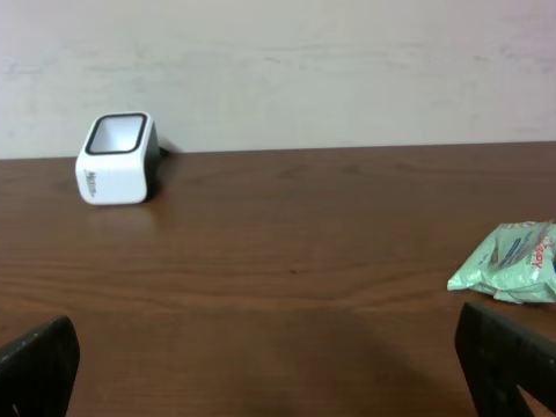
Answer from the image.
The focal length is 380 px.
To be in line with the teal packet located at (507, 271), the fingertips should slide 0.206 m to the right.
The distance from the camera to the teal packet located at (507, 271) is 0.309 m.
